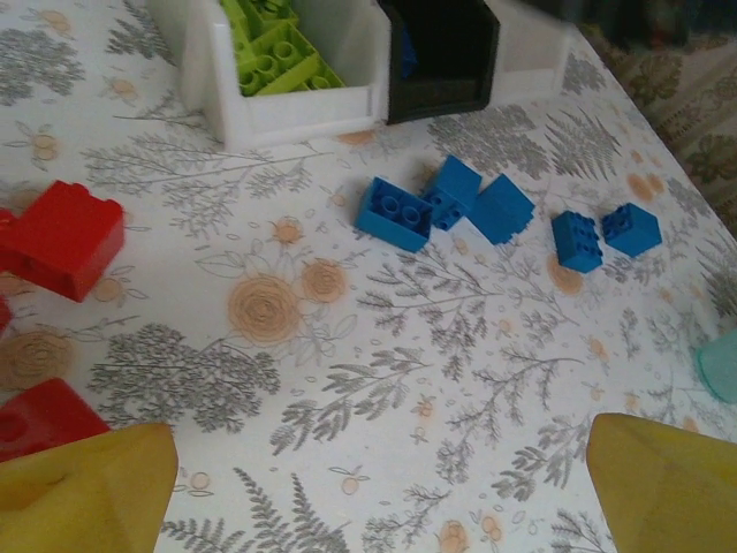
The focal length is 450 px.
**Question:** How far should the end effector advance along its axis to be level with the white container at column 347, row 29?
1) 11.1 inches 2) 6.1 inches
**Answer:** 1)

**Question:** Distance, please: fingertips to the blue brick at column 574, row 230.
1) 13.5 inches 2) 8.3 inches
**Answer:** 1)

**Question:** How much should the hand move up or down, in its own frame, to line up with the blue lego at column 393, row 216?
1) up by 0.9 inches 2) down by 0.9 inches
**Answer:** 2)

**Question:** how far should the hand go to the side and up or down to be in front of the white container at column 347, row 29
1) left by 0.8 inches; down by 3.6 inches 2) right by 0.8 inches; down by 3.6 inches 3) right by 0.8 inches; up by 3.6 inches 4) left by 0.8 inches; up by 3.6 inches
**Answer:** 4)

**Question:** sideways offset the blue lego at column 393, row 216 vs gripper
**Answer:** right by 0.4 inches

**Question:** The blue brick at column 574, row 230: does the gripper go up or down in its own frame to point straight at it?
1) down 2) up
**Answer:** 1)

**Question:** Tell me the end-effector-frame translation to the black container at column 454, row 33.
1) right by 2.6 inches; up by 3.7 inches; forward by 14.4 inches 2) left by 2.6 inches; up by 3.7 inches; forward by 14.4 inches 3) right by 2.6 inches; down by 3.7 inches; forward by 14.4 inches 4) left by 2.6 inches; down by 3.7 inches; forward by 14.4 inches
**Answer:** 1)

